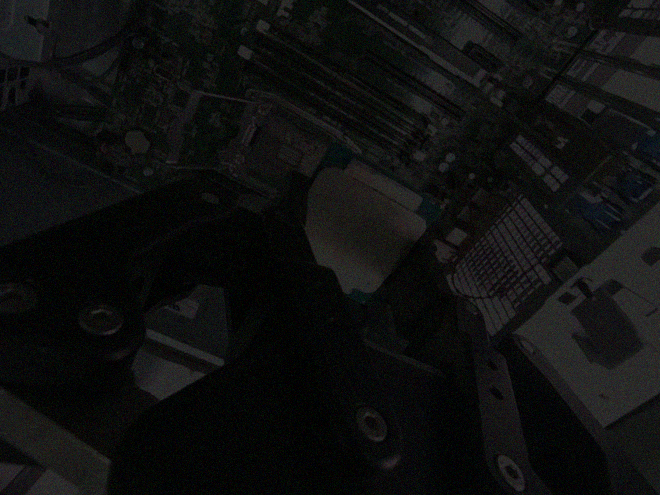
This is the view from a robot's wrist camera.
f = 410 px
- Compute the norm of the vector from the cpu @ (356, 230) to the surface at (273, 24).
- 20.8 centimetres.
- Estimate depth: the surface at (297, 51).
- 29.4 centimetres.
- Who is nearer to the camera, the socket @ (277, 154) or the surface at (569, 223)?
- The surface at (569, 223).
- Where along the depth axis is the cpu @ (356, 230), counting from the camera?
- 14.8 centimetres.
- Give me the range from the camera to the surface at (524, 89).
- 30.4 centimetres.
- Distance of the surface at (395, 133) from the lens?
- 32.4 centimetres.
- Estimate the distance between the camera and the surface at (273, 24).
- 28.5 centimetres.
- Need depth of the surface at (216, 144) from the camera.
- 33.6 centimetres.
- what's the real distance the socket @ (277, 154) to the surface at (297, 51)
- 8.0 centimetres.
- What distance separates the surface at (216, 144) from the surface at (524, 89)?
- 24.4 centimetres.
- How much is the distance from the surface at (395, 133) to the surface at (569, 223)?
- 14.3 centimetres.
